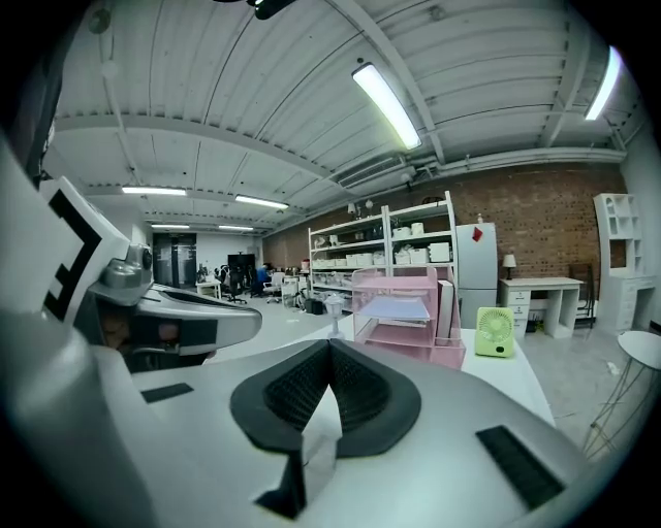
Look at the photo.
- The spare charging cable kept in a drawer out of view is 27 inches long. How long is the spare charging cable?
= The spare charging cable is 27 inches long.
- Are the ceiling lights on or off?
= They are on.
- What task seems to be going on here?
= The robot seems to be working at a white table with desk items on it, though the exact task isn't clear.
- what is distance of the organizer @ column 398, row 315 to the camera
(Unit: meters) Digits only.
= 0.38
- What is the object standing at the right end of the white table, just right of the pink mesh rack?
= It is a small green fan.
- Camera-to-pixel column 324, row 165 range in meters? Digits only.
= 2.61
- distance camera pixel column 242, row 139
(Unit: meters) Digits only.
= 1.59
